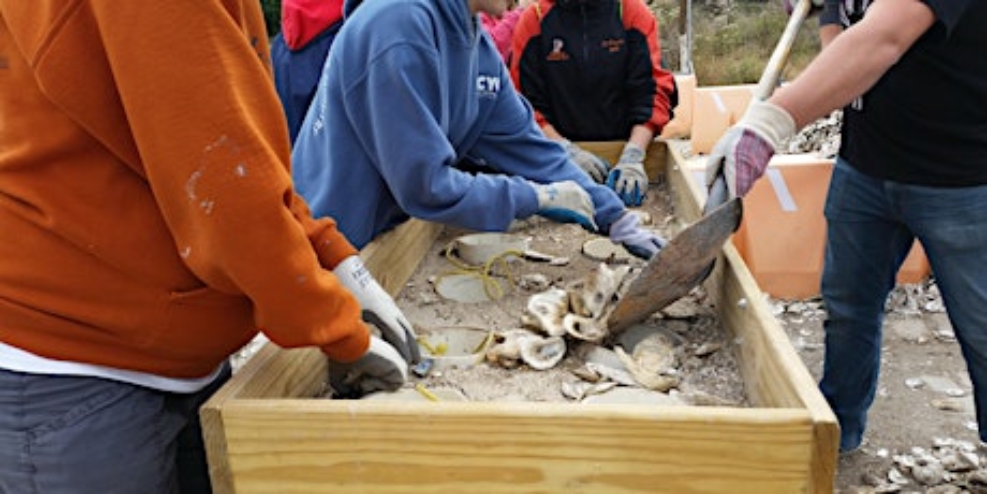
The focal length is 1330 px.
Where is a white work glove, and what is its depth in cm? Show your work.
Location: (378, 308)
Edge pixels: (344, 260), (419, 359)
Apparent span = sqrt((419 - 344)**2 + (359 - 260)**2) = 124 px
Physical span ~ 19.6 cm
Distance from the camera = focal length * physical span / apparent span = 1330 * 19.6 / 124 = 210.2 cm
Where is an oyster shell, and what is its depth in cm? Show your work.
Location: (653, 361)
Edge pixels: (616, 346), (676, 383)
Apparent span = sqrt((676 - 616)**2 + (383 - 346)**2) = 70 px
Physical span ~ 11.4 cm
Distance from the camera = focal length * physical span / apparent span = 1330 * 11.4 / 70 = 216.6 cm
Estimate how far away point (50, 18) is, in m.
1.60
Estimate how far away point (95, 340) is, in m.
1.76
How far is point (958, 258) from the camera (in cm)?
265.2
